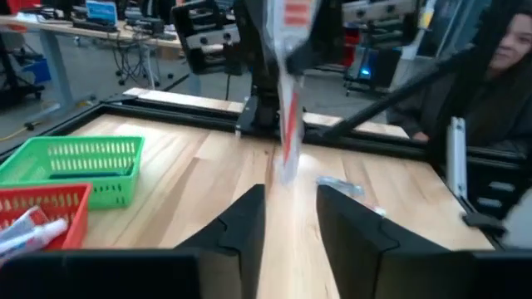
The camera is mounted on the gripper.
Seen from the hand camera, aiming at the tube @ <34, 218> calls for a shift down.
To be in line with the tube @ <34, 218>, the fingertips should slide 27 cm left.
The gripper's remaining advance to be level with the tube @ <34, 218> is 16 cm.
